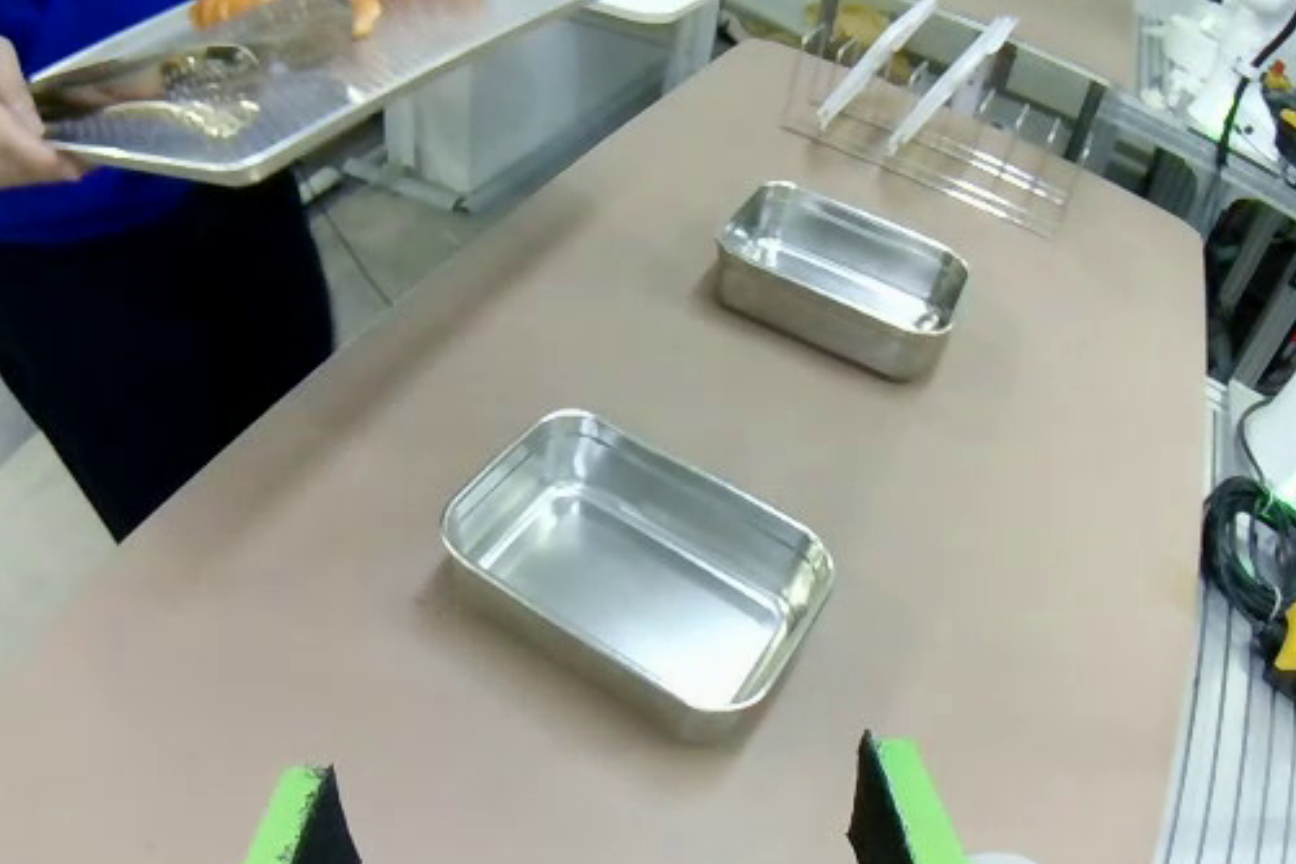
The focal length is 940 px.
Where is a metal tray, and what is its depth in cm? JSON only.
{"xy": [650, 575], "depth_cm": 52.5}
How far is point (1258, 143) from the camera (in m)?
1.324
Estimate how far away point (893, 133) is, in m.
0.916
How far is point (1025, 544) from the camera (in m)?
0.568
